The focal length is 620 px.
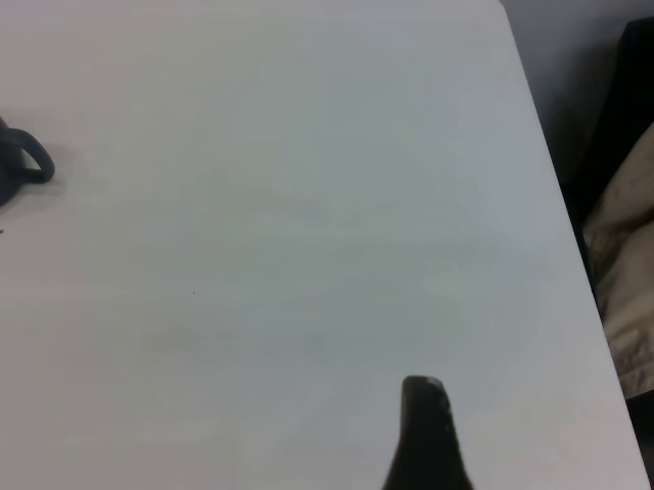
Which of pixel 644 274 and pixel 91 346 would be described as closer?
pixel 91 346

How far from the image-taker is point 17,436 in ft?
1.495

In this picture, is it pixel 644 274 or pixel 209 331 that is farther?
pixel 644 274

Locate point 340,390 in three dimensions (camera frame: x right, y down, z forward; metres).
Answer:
(0.015, 0.109, 0.481)

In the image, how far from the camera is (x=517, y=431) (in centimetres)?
46.9

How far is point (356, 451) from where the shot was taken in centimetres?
45.7

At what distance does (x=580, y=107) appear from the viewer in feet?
3.478

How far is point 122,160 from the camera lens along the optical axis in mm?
596

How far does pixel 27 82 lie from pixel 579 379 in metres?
0.594

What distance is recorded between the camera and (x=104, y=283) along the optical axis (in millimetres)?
525

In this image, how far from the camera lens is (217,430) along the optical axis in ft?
1.517

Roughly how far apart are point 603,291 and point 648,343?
0.106 meters

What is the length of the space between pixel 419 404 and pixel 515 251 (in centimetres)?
46.9

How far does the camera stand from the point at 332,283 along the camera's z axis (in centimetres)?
53.2

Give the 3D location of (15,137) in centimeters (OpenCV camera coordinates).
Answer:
(-25.0, -9.3, 51.3)

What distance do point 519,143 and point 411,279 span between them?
7.79 inches

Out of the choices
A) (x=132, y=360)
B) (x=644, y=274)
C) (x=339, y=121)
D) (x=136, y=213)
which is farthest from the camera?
(x=644, y=274)

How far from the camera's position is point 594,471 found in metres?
0.455

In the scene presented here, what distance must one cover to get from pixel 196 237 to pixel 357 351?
17.6cm

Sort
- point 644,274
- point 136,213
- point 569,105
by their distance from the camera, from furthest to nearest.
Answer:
point 569,105 > point 644,274 > point 136,213

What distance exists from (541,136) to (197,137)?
34.3cm

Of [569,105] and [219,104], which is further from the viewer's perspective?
[569,105]

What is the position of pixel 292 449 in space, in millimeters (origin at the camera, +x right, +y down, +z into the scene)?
(-21, 146, 456)
